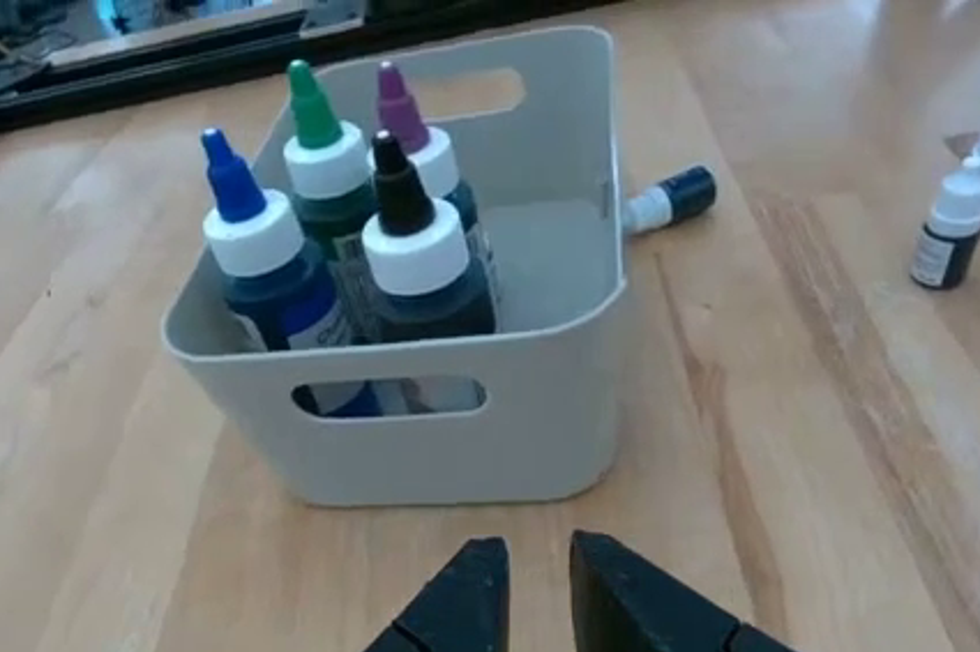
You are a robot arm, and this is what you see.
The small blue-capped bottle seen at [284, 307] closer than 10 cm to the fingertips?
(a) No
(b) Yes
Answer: (a)
